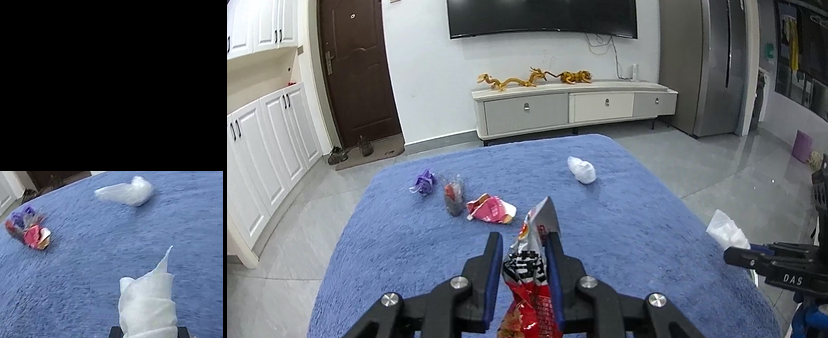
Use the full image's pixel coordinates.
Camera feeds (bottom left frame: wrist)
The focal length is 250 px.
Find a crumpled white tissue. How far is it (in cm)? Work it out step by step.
Position in the image: (148, 310)
Endpoints: (119, 324), (177, 319)
Size in pixels = sqrt((177 - 119)^2 + (324 - 319)^2) = 58 px
Physical size ≈ 2.7 cm
Depth = focal length * physical size / size in pixels = 250 * 2.7 / 58 = 11.6 cm
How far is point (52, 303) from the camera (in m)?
0.261
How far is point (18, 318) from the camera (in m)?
0.265
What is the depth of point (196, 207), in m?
0.298
